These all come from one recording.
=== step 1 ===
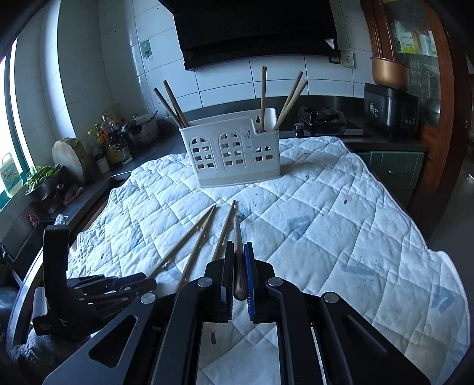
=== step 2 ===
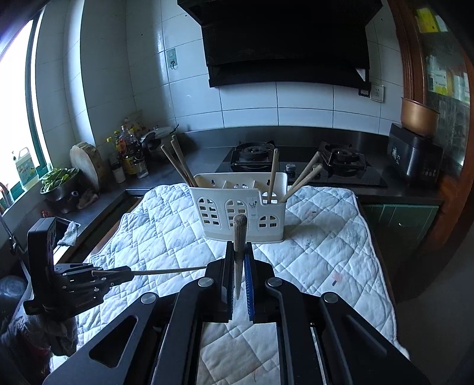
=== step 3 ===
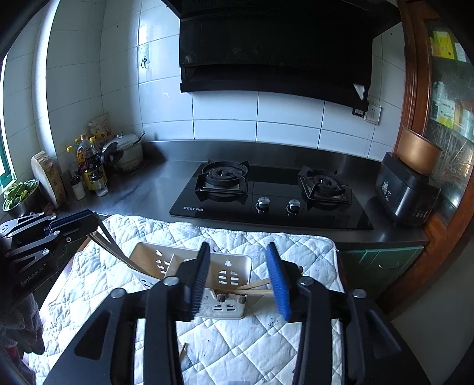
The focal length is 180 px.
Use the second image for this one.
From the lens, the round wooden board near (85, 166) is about 681 mm away.
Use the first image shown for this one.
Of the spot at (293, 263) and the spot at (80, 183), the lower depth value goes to the spot at (293, 263).
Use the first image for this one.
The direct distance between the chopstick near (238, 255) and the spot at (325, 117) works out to 850 mm.
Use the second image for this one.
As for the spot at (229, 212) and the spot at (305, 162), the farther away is the spot at (305, 162).
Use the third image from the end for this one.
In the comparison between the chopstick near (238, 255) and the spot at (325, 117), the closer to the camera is the chopstick near (238, 255).
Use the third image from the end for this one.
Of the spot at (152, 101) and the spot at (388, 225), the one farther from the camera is the spot at (152, 101).
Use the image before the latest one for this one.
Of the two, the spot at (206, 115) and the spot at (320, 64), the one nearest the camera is the spot at (320, 64).
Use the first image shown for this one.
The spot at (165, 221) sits 332 mm from the camera.
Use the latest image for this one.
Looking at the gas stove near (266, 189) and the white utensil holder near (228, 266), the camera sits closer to the white utensil holder.
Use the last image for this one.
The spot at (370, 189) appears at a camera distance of 754 mm.
